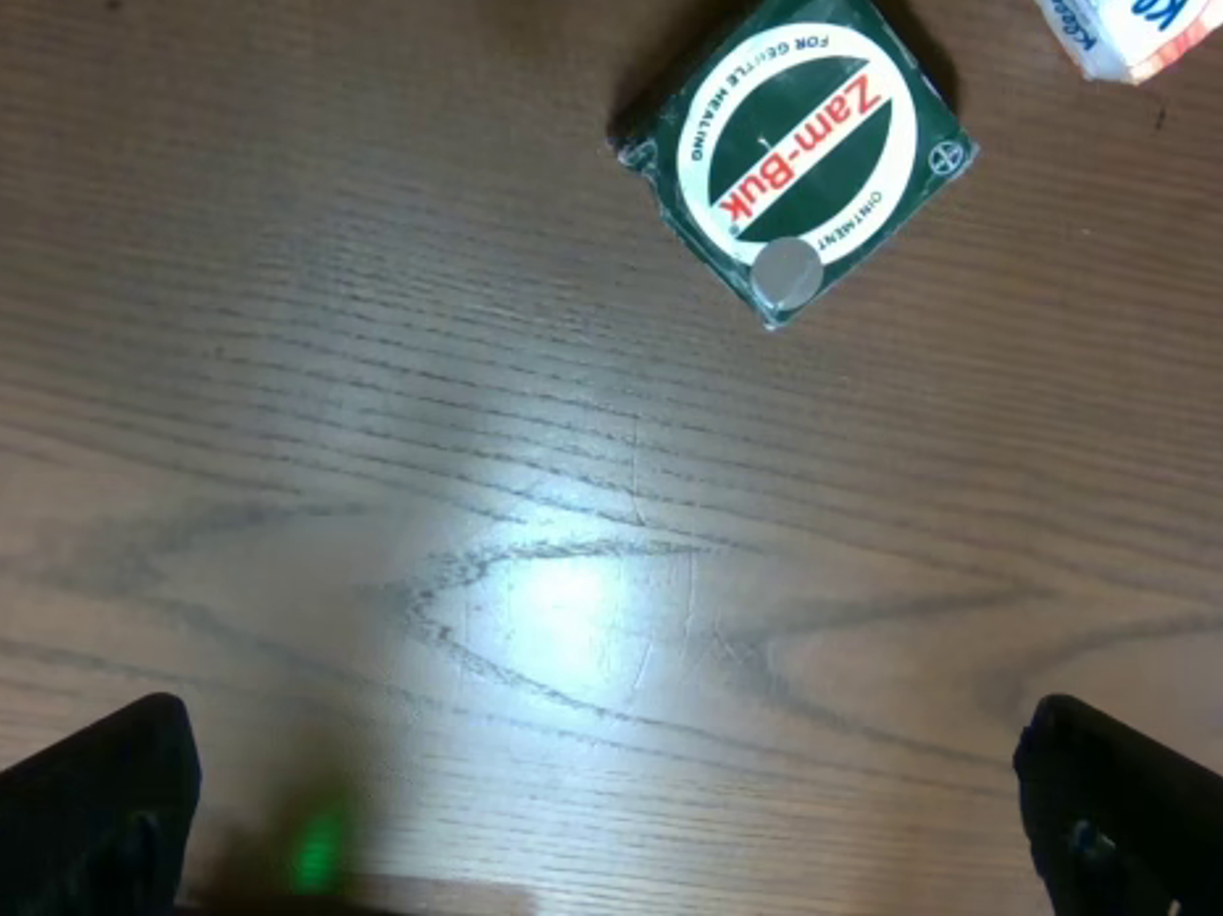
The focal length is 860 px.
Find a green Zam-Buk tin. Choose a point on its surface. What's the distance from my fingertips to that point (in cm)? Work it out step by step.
Where the fingertips would meet: at (592, 746), depth: about 9.5 cm
Green Zam-Buk tin: at (800, 143), depth: about 19.6 cm
Forward = object depth - fingertip depth = 19.6 - 9.5 = 10.1 cm
Right of the fingertips: about 4.7 cm
Down from the fingertips: about -10.3 cm
Straight-line distance = sqrt(forward^2 + right^2 + down^2) = sqrt(10.1^2 + 4.7^2 + (-10.3)^2) = 15.2 cm
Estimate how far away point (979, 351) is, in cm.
24.6
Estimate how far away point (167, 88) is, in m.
0.21
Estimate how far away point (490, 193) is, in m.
0.22
